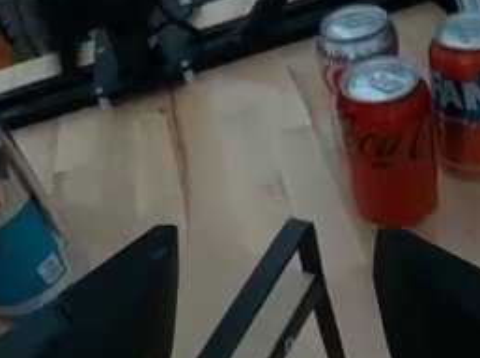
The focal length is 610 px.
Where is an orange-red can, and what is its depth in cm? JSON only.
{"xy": [477, 47], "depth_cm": 41.8}
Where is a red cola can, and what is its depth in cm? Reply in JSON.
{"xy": [385, 122], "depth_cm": 40.2}
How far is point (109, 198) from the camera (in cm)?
59.3
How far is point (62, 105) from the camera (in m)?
0.74
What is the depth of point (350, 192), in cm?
51.2
